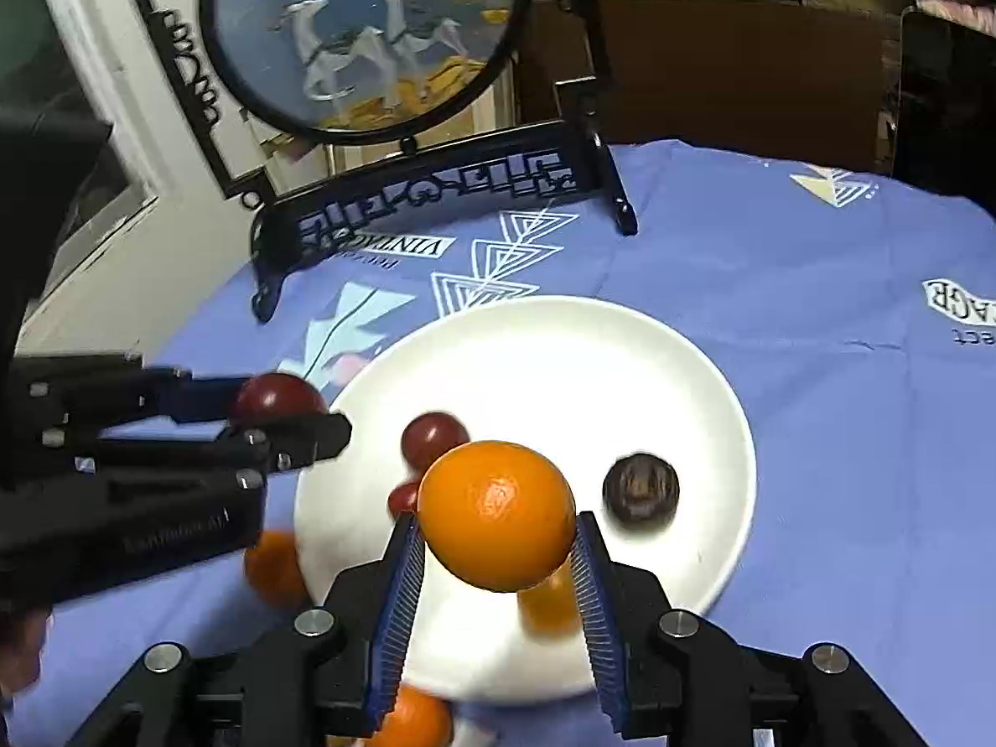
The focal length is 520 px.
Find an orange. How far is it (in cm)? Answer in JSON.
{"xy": [496, 515], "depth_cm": 10.3}
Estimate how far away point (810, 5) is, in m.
0.649
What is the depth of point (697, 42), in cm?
82.5
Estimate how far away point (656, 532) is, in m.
0.252
